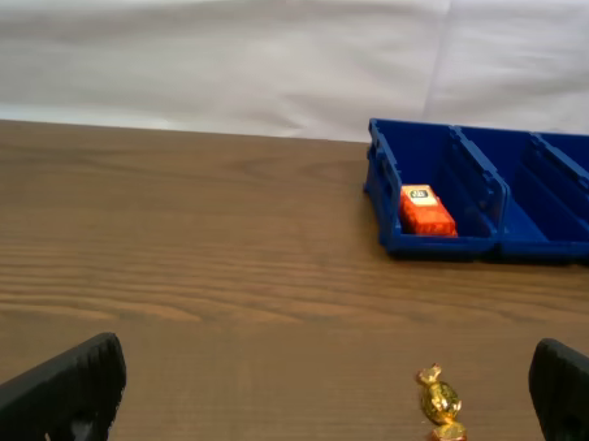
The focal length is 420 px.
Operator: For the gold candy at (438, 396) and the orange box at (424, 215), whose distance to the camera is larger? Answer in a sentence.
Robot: Given the gold candy at (438, 396) and the orange box at (424, 215), the farther one from the lens is the orange box.
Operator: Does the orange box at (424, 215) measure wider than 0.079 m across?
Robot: nope
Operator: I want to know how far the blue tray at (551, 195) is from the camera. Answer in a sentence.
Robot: From the viewpoint of this photo, the blue tray at (551, 195) is 0.442 m away.
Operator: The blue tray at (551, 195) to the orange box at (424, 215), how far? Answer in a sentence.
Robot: The segment joining the blue tray at (551, 195) and the orange box at (424, 215) has a length of 0.162 m.
